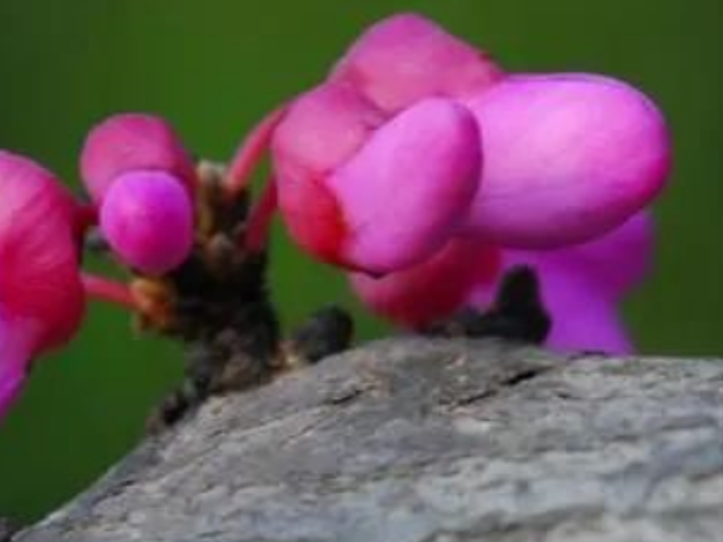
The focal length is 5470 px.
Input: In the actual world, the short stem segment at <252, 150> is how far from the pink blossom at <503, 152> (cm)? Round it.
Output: 1 cm
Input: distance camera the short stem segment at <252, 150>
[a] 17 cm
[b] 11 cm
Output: [a] 17 cm
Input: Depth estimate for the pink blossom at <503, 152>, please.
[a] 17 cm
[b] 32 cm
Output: [a] 17 cm
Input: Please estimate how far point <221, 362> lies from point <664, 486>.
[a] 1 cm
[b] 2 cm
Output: [b] 2 cm
